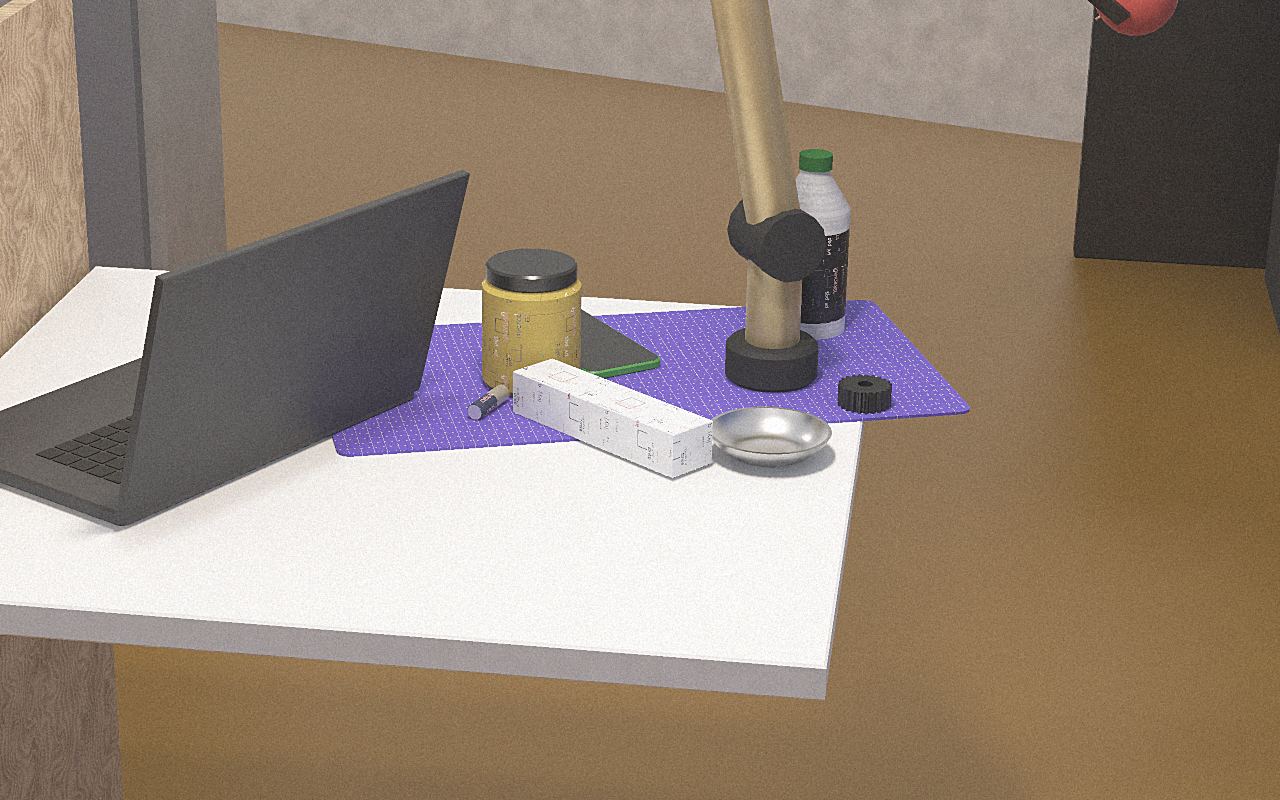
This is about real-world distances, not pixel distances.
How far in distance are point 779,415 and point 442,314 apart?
407mm

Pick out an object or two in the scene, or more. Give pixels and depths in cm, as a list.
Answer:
- laptop [247,360]: 194.5 cm
- box [613,417]: 205.8 cm

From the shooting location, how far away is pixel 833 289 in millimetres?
2313

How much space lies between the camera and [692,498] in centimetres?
199.8

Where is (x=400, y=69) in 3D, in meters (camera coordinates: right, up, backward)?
(-0.548, 0.756, -5.903)

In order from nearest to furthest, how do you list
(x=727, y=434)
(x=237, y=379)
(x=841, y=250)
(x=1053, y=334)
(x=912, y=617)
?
1. (x=237, y=379)
2. (x=727, y=434)
3. (x=841, y=250)
4. (x=912, y=617)
5. (x=1053, y=334)

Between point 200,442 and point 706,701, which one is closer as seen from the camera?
point 200,442

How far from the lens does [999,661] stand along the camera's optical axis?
3230 mm

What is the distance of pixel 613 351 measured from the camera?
2.264 metres

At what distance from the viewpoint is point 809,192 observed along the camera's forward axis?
2287mm

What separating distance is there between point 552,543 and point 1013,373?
235.3 cm

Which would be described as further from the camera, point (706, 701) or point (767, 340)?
point (706, 701)

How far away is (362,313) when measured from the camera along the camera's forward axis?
204.2 centimetres

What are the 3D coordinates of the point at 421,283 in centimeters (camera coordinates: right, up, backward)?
(-17.7, 9.4, -209.1)

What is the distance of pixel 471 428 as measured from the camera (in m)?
2.115

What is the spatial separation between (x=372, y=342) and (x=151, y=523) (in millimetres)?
248

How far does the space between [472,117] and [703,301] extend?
1248 millimetres

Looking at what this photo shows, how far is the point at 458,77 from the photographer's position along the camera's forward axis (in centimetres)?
584.6
